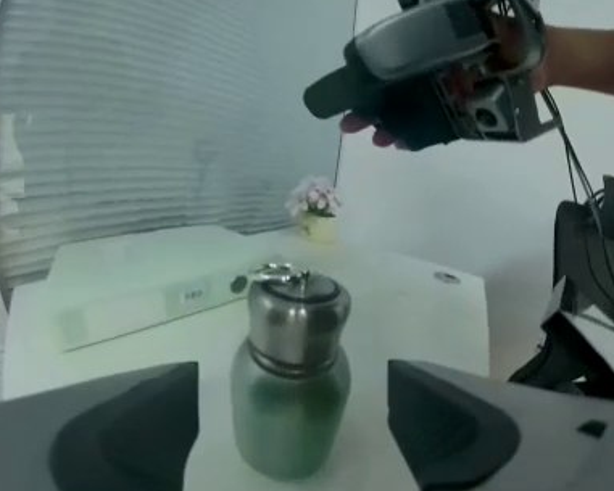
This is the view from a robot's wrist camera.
Find the distance between the steel lid at (295,309) and the camera.
Answer:
10.1 cm
For the spot at (290,395) and pixel (477,193), which is farther from the camera?
Answer:
Pixel (477,193)
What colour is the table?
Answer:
The table is white.
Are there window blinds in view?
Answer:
Yes, there are window blinds in view.
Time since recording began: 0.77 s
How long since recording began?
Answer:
It has been 0.77 s since recording began.
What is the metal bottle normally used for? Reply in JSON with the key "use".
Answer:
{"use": "holding drinks"}
From where this photo was taken, how far away is pixel (423,258)?
Answer:
85.2 cm
